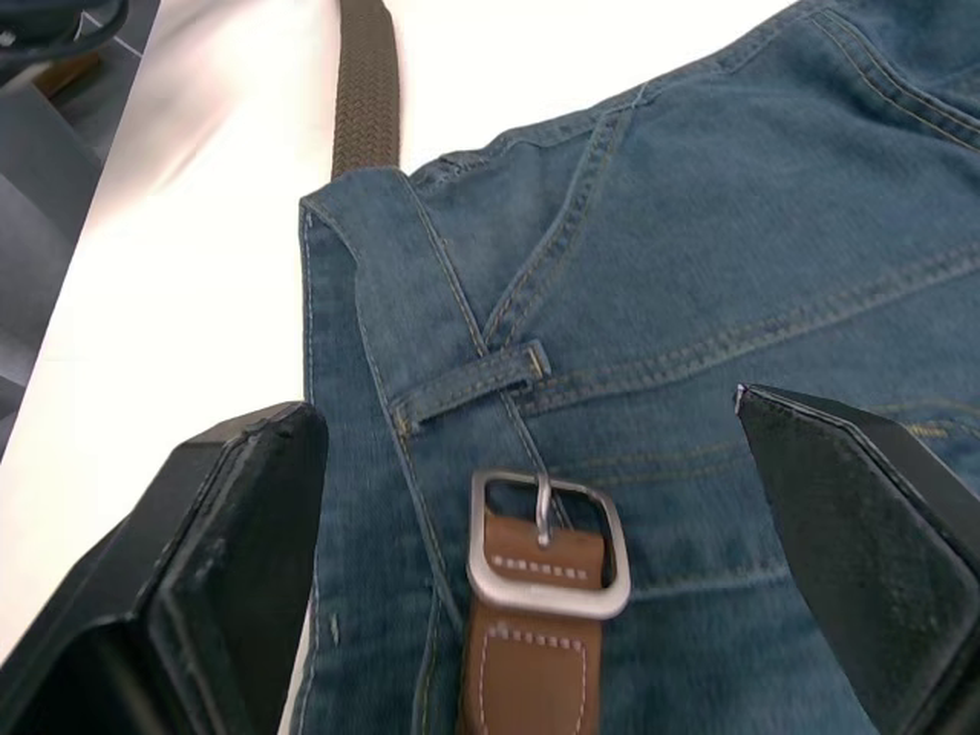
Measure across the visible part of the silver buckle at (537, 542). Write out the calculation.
Real size ≈ 3.8 cm
Endpoints: (470, 535), (625, 553)
Size in pixels = sqrt((625 - 470)^2 + (553 - 535)^2) = 156 px
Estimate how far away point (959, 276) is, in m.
0.199
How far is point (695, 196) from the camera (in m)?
0.238
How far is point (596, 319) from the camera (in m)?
0.207
